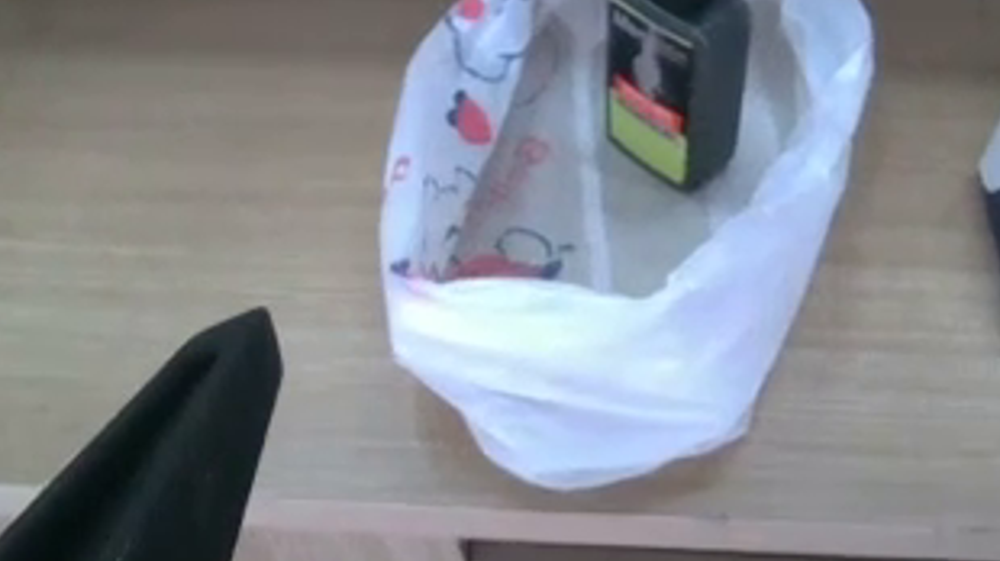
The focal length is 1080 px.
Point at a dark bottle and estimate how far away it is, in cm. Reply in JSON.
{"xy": [679, 59], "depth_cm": 47.4}
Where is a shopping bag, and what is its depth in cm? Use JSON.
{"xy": [520, 169], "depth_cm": 54.4}
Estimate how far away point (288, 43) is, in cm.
60.1
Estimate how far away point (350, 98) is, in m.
0.577
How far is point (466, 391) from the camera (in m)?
0.413
